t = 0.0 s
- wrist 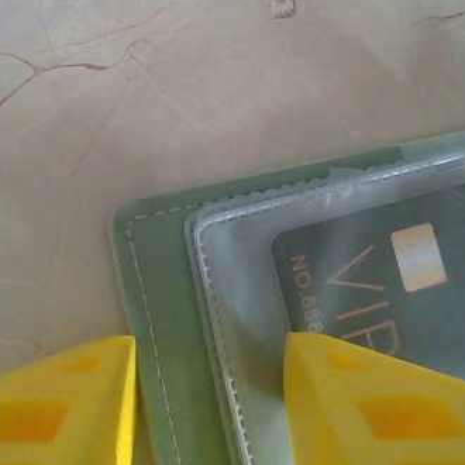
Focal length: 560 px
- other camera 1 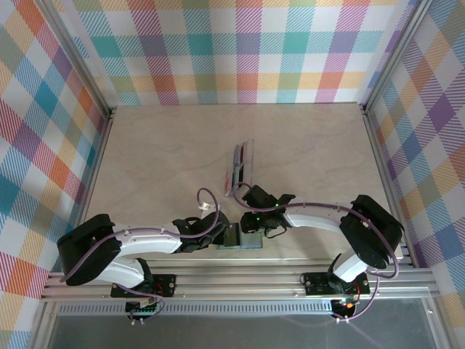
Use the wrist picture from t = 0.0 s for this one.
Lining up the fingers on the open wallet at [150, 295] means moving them 11mm left and 7mm up.
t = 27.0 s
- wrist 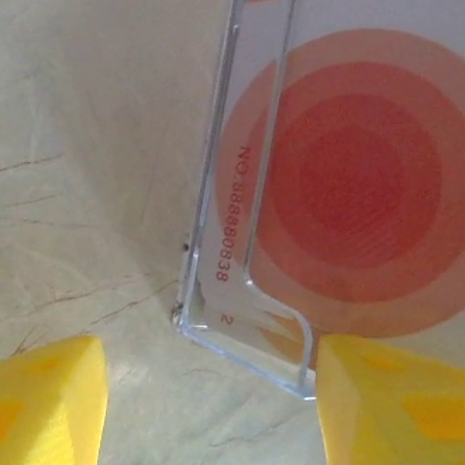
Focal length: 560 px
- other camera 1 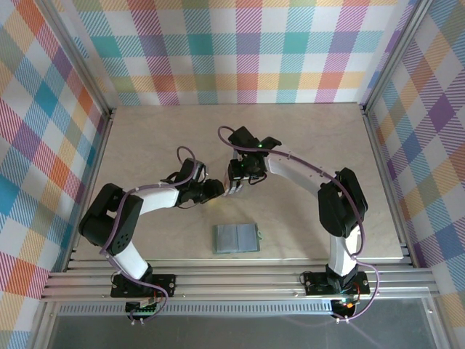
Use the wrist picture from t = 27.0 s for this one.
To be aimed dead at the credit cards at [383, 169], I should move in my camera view up.
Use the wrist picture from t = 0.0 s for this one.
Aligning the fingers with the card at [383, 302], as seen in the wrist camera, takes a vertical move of 6mm up.
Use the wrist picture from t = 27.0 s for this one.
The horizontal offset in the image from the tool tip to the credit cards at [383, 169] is 29mm right.
